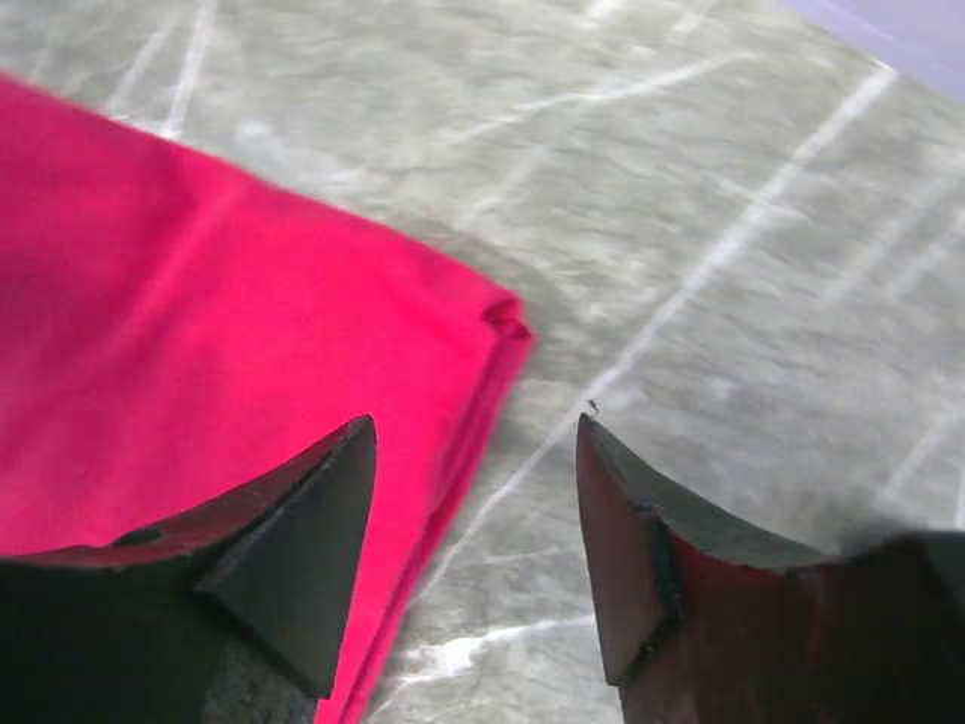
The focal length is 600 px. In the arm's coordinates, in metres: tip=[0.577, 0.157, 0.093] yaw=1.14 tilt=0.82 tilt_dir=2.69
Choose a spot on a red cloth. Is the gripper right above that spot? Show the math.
Red cloth: pixel (202, 317)
Going straight down, the gripper lands at: (476, 404)
Offset right in the image ≈ -0.089 m
Offset up in the image ≈ 0.029 m
Image right, in the arm's axes = (cos(yaw), sin(yaw)) = (cos(1.14), sin(1.14)) = (0.418, 0.909)
Image up, in the arm's axes = (-sin(yaw), cos(yaw)) = (-0.909, 0.418)
Move = offset right × image right + offset up × image up = -0.089 × (0.418, 0.909) + 0.029 × (-0.909, 0.418) = (-0.064, -0.069) m
New position = tip + move = (0.577, 0.157) + (-0.064, -0.069) = (0.513, 0.088) m
Distance to move = √((-0.064)² + (-0.069)²) = 0.094 m
Lined up (within 0.02 m)? 0.094 ≥ 0.02, so no
